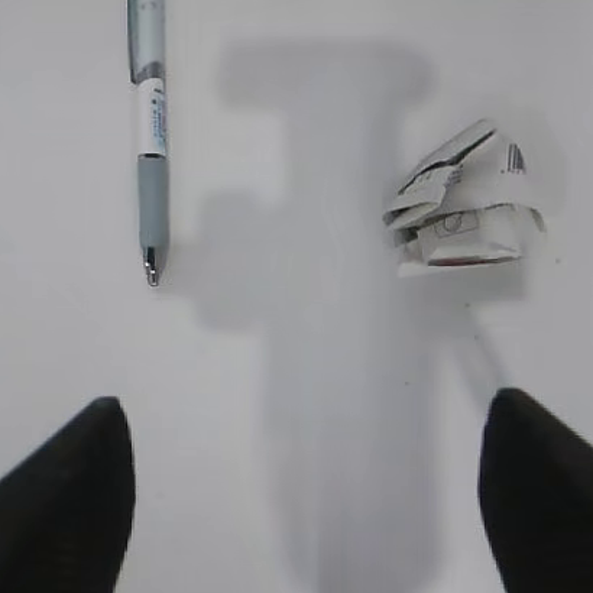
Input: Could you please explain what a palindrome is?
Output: A palindrome is a word or phrase that reads the same forwards and backwards, such as "level".
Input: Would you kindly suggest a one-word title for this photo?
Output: Tabletop
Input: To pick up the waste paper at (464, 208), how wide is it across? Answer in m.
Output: 0.055 m
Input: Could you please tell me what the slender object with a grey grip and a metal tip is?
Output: A ballpoint pen
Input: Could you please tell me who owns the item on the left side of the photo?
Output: Sorry, the photo can't show that.
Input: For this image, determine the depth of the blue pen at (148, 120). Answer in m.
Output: 0.291 m
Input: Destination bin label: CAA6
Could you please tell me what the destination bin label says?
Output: The destination bin label says CAA6.
